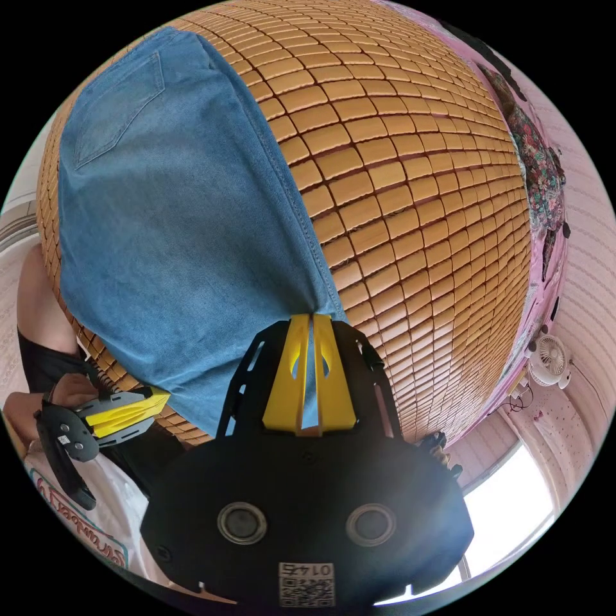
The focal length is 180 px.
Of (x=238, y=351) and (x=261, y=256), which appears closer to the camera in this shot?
(x=261, y=256)

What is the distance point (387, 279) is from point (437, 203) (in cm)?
10.7

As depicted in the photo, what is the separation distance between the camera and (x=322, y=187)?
12.7 cm

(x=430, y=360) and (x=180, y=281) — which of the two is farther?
(x=430, y=360)

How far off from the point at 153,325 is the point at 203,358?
6.3 centimetres

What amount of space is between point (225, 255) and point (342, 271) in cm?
10.3

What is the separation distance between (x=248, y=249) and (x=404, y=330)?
197 millimetres

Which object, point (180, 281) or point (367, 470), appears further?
point (180, 281)

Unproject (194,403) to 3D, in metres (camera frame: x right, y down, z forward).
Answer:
(-0.156, 0.122, 0.200)

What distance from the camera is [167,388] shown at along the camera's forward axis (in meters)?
0.18

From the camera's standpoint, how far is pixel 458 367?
277mm

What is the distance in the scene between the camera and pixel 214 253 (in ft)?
0.42

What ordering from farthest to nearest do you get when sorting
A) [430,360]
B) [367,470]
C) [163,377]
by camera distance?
[430,360]
[163,377]
[367,470]

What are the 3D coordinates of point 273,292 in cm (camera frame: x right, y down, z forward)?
(-3.1, -1.9, 15.1)

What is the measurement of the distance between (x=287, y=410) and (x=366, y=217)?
0.16 m

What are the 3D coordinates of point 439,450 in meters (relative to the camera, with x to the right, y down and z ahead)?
(0.435, 0.454, 0.400)

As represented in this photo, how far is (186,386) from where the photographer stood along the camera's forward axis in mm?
181

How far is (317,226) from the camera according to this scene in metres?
0.14

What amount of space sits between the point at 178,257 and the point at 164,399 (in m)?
0.19

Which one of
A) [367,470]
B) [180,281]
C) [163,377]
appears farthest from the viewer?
[163,377]

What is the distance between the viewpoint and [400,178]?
12.9cm

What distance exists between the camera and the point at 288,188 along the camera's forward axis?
0.12 m

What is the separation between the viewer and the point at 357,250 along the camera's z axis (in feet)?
0.51
